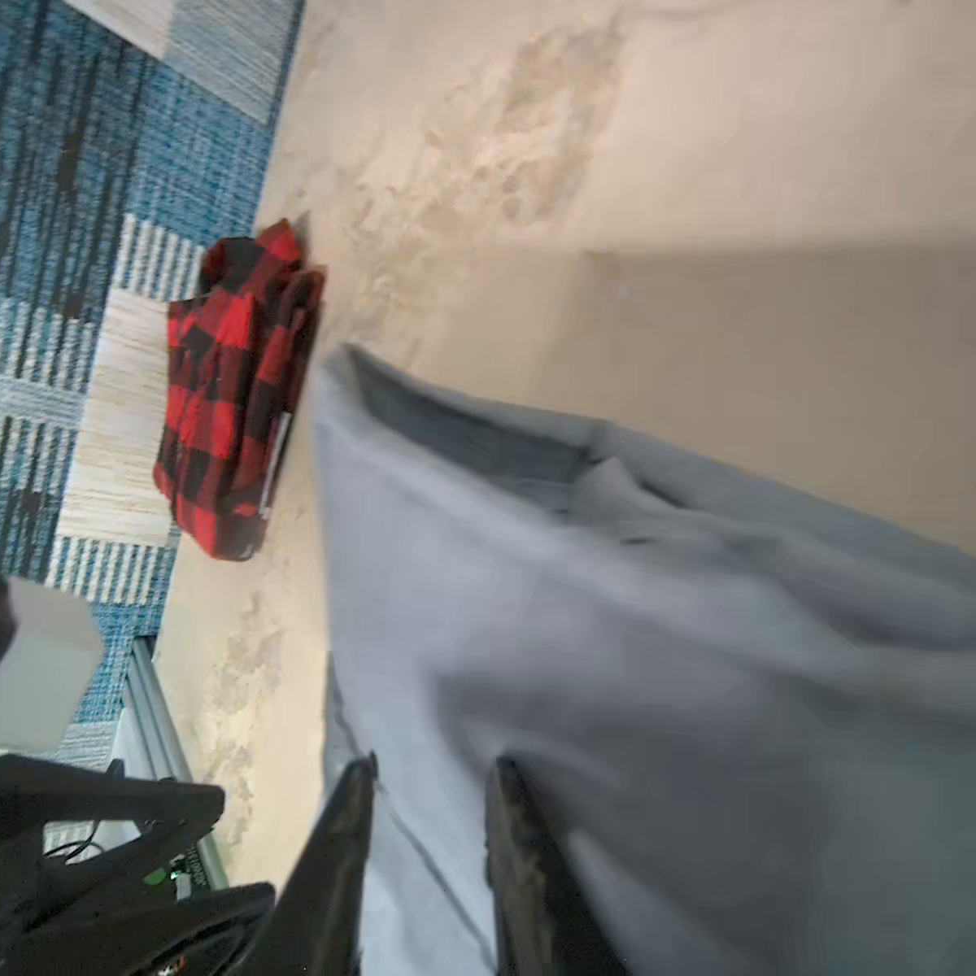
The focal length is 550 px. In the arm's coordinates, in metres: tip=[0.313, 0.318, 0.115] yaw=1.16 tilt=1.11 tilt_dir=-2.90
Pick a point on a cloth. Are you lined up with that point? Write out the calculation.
Cloth: at (239, 333)
Going straight down, the gripper lands at: (692, 748)
Gap right in the image ≈ -0.261 m
Gap up in the image ≈ 0.236 m
Image right, in the arm's axes = (cos(yaw), sin(yaw)) = (cos(1.16), sin(1.16)) = (0.399, 0.917)
Image up, in the arm's axes = (-sin(yaw), cos(yaw)) = (-0.917, 0.399)
Move = gap right × image right + gap up × image up = -0.261 × (0.399, 0.917) + 0.236 × (-0.917, 0.399) = (-0.321, -0.145) m
Goal = tip + move = (0.313, 0.318) + (-0.321, -0.145) = (-0.008, 0.173) m
Length of the move = √((-0.321)² + (-0.145)²) = 0.352 m
Lined up (within 0.02 m)? 0.352 ≥ 0.02, so no
